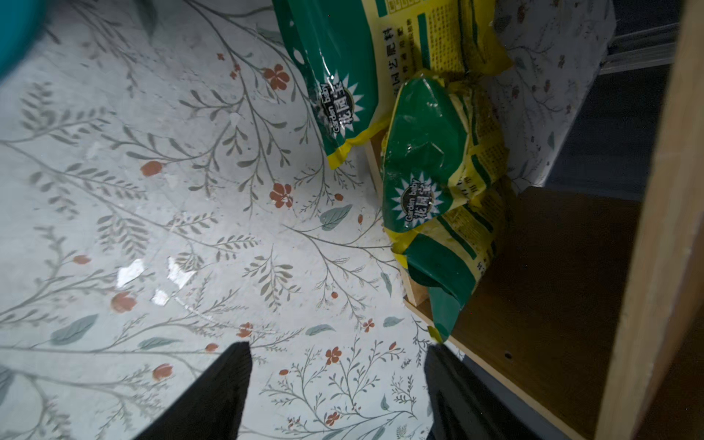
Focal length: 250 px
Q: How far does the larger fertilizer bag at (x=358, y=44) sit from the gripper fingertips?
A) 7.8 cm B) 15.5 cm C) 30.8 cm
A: B
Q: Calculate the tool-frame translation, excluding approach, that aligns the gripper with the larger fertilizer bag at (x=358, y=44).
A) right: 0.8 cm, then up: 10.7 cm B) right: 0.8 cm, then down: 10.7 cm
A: A
